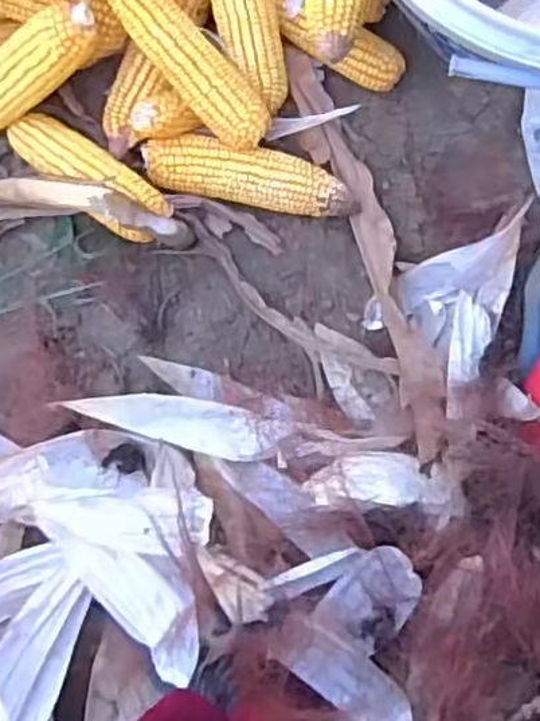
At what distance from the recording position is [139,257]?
74.0 cm

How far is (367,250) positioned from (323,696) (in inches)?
13.94

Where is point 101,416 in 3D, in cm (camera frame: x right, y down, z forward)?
(-14.6, 4.2, 72.0)

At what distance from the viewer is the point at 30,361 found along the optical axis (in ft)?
2.496

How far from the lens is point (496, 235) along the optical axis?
67.7 cm

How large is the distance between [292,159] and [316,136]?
0.123ft

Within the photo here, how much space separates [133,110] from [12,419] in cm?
31.0

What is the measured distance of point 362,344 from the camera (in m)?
0.736

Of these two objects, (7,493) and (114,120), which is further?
(7,493)

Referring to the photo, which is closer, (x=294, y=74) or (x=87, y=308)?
(x=294, y=74)

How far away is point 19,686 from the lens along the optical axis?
0.729 meters

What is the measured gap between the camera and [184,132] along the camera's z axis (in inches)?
26.69

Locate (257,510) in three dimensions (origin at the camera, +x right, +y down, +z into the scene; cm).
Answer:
(-0.9, 11.9, 71.0)

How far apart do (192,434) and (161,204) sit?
0.668 ft

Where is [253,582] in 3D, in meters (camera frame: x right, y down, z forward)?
(-0.011, 0.167, 0.681)

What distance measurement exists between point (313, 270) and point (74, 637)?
376 mm

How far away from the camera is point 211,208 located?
72.3cm

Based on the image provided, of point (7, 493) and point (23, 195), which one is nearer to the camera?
point (23, 195)

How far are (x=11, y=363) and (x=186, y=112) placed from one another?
0.293 m

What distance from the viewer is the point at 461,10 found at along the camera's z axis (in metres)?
0.365

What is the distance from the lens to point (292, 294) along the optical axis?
743 millimetres
